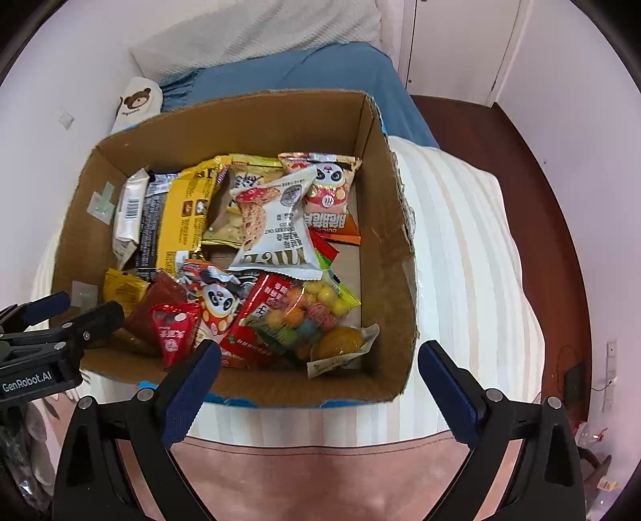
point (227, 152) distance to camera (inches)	9
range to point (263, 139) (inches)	9
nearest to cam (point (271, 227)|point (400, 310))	point (400, 310)
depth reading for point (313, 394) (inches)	5
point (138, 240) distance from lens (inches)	8
